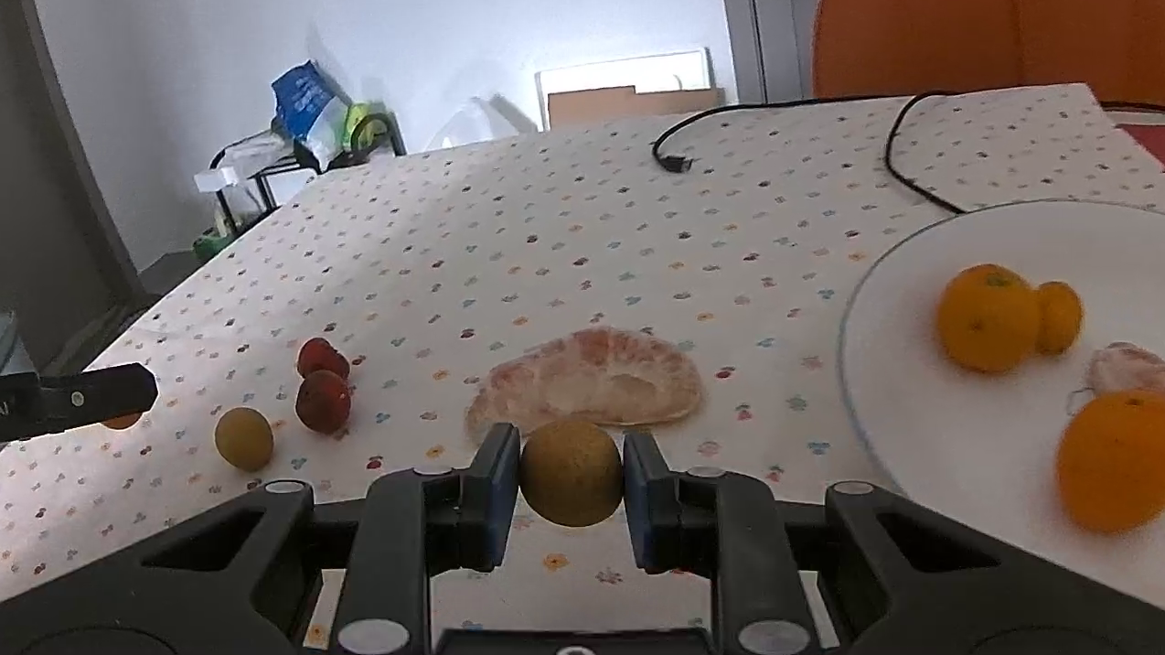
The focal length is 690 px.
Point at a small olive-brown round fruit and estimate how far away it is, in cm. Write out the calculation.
Pixel: (568, 464)
Edges: (571, 420), (571, 526)
Size in pixels = 526 − 420 = 106 px
Actual size ≈ 2.0 cm
Depth = focal length × actual size ÷ size in pixels = 690 × 2.0 ÷ 106 = 13.0 cm
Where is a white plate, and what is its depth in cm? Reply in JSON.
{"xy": [965, 443], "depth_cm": 18.6}
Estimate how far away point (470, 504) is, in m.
0.097
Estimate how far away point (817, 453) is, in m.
0.210
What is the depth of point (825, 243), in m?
0.322
